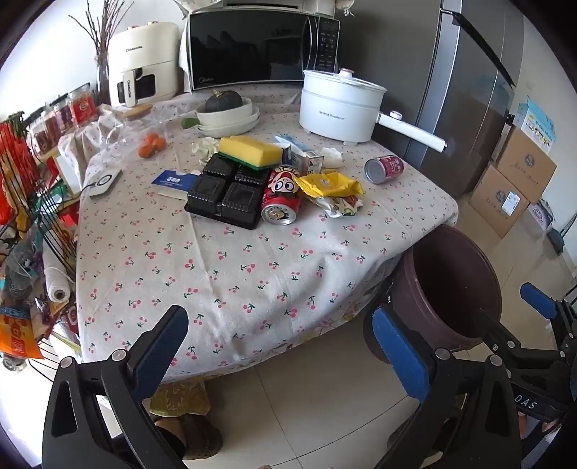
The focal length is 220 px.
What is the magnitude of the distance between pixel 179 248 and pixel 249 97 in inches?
21.49

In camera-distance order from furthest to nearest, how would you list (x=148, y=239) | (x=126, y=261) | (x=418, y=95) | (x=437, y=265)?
(x=418, y=95), (x=437, y=265), (x=148, y=239), (x=126, y=261)

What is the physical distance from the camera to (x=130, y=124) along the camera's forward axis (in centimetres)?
38.8

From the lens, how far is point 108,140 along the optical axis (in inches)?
14.91

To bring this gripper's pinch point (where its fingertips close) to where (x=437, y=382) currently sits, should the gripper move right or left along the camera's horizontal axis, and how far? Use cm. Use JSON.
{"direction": "right", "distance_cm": 5.0}

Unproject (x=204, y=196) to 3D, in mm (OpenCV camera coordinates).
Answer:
(-110, -66, 296)

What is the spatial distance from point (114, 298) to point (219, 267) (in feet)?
0.514

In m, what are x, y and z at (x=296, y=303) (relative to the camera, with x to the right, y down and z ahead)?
(0.018, 0.074, 0.264)

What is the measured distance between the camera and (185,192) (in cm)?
36.7

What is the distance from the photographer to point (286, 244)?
308mm

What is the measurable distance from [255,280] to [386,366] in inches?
18.15

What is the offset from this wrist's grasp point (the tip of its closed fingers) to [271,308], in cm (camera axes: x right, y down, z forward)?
(-1.3, 3.9, 11.5)

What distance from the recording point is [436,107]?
0.452 metres

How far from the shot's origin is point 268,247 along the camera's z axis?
0.302m

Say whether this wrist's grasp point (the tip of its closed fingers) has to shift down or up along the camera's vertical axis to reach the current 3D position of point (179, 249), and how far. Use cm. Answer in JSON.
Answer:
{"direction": "up", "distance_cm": 2.6}

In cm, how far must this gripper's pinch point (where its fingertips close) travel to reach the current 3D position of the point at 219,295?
14.2

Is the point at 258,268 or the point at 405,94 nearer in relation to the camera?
the point at 258,268

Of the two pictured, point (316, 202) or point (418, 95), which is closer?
point (316, 202)

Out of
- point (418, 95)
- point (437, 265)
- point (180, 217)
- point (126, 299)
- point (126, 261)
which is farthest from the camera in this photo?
point (418, 95)

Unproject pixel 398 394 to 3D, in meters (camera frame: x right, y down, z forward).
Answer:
(0.304, 0.396, 0.420)

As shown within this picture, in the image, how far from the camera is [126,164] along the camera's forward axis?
437mm

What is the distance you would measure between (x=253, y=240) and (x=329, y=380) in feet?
1.282

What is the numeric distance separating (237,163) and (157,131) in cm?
34.8

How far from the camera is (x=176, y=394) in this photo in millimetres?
276

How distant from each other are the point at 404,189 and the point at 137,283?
20.27 inches

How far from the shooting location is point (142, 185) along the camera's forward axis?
0.382 m
